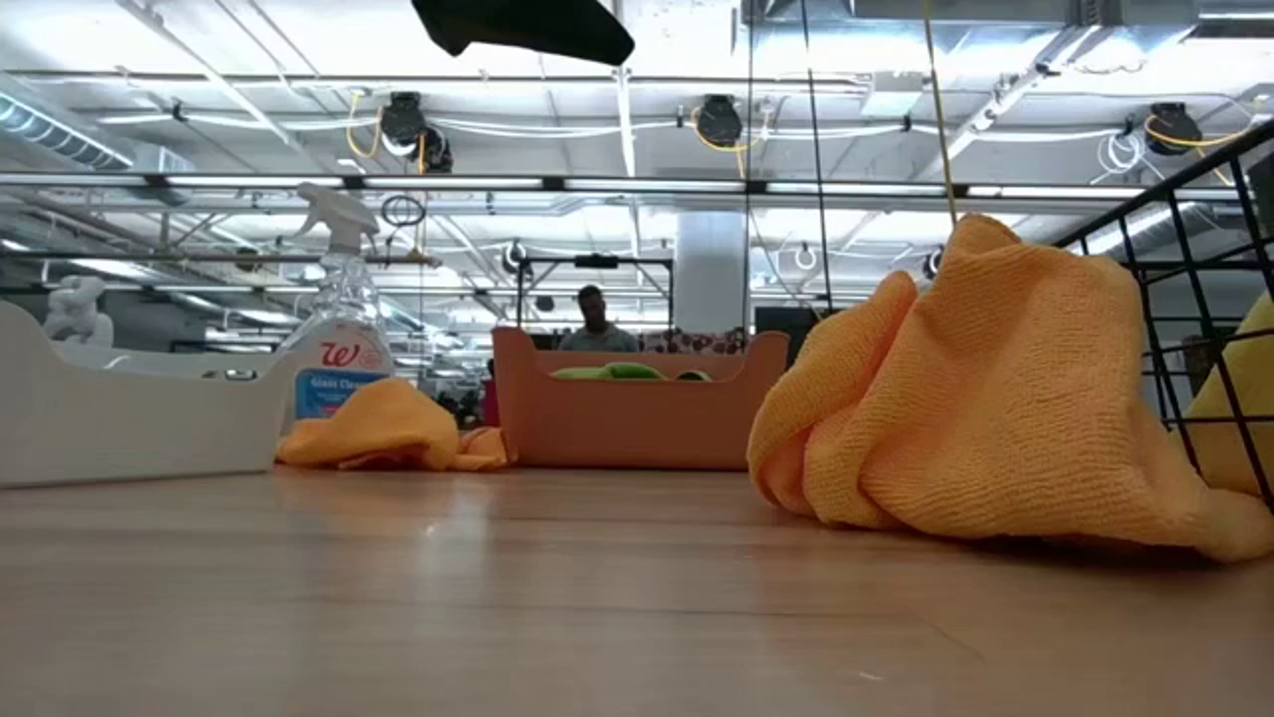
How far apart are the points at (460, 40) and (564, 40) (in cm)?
7.0
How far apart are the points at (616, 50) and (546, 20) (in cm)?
3.0
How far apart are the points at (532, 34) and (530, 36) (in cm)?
0.2
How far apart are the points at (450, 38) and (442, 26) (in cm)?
0.7
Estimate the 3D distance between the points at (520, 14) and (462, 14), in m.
0.023
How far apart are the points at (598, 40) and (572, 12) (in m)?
0.015
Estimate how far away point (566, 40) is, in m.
0.248
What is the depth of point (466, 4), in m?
0.253
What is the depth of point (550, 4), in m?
0.250
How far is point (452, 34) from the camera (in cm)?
28.3
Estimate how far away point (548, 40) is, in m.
0.253
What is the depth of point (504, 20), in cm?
25.2
